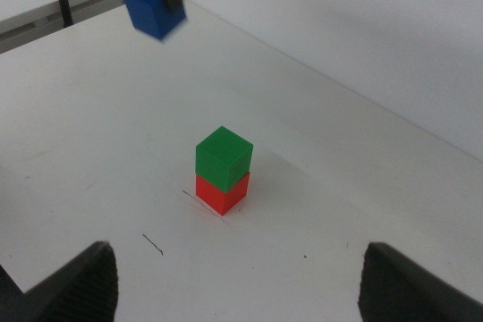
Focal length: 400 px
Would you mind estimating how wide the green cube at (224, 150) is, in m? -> 0.070 m
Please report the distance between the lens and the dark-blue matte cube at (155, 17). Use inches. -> 17.1 in
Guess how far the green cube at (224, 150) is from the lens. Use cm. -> 47.1 cm
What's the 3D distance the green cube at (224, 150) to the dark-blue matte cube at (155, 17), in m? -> 0.165 m
